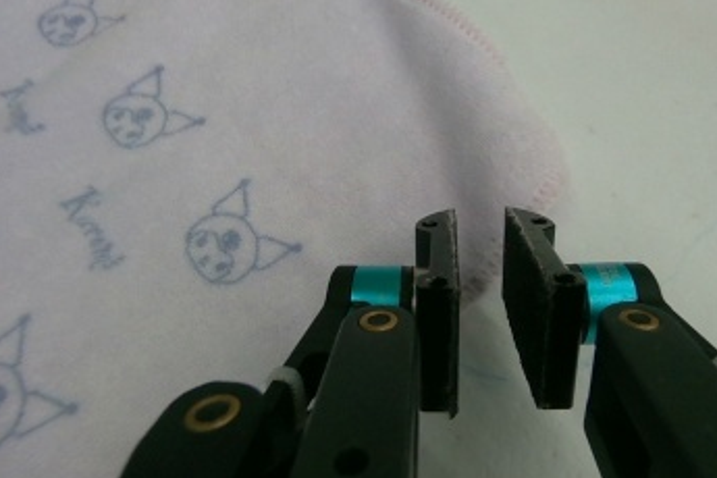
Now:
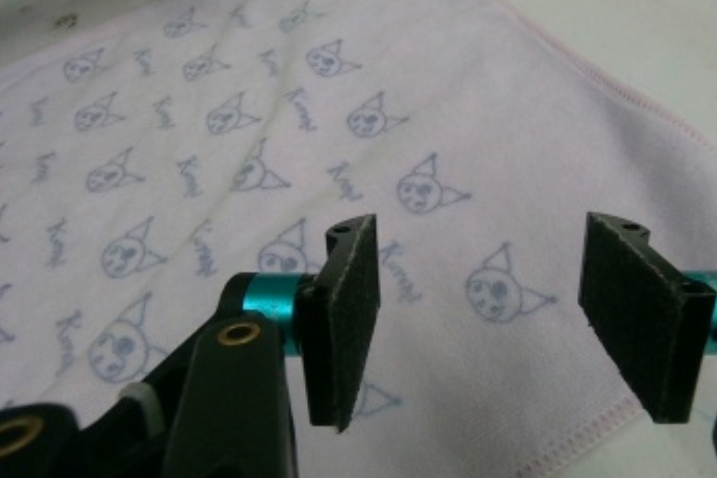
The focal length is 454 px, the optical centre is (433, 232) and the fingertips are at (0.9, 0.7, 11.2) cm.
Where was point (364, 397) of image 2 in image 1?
[21, 411]
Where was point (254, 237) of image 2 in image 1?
out of view
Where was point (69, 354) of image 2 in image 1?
out of view
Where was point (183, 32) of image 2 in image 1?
out of view
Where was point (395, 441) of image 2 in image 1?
[62, 465]
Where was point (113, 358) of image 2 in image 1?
out of view
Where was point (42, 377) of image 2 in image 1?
out of view
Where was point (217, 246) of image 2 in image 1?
out of view
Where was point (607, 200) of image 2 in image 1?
[377, 119]
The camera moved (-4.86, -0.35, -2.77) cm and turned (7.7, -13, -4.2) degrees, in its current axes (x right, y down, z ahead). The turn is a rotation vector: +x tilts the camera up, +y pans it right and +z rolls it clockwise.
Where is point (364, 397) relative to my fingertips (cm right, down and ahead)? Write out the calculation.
Match in image 1: (21, 411)
Lens distortion: small
With the camera's turn undone = (21, 411) rotated by (-7.7, 13, 4.2) degrees = (151, 425)
Shift in x = 151 - 364 = -213 px
Pixels from centre = 151 - 433 = -282 px
Depth = (focal length · move right - pixels from centre · move ahead) / shift = (454 · (-4.86) - (-282) · (-2.77)) / (-213) = (-2206.44 - 781.14) / (-213) = -2987.58 / (-213) = 14.0 cm
Right of the camera = (x - centre x) · depth / focal length = (364 - 433) · 14.0 / 454 = -2.1 cm
Down from the camera = (y - centre y) · depth / focal length = (397 - 232) · 14.0 / 454 = 5.1 cm
Offset = (right, down, depth) - fingertips = (-2.1, 5.1, 14.0) - (0.9, 0.7, 11.2) = (-3.0, 4.4, 2.8) cm
Between the fingers? no
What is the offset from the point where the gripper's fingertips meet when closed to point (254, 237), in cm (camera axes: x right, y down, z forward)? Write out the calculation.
Match in image 1: out of view, so can't triangulate
Depth by eye ≈ 17.7 cm
Right of the camera = (x - centre x) · depth / focal length = (254 - 433) · 17.7 / 454 = -7.0 cm
Down from the camera = (y - centre y) · depth / focal length = (237 - 232) · 17.7 / 454 = 0.2 cm
Offset = (right, down, depth) - fingertips = (-7.0, 0.2, 17.7) - (0.9, 0.7, 11.2) = (-7.9, -0.5, 6.5) cm
Between the fingers? no
